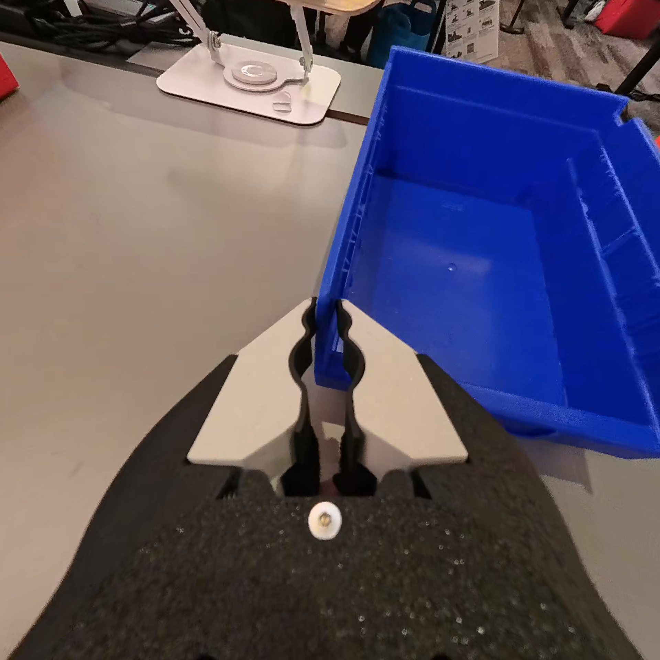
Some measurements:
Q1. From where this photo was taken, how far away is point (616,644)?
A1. Roughly 40 millimetres

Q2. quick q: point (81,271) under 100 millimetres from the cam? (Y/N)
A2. N

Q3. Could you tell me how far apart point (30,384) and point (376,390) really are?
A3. Roughly 239 millimetres

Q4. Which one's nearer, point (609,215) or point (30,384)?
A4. Point (30,384)

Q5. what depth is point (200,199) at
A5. Roughly 280 millimetres

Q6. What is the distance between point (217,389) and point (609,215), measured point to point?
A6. Roughly 308 millimetres

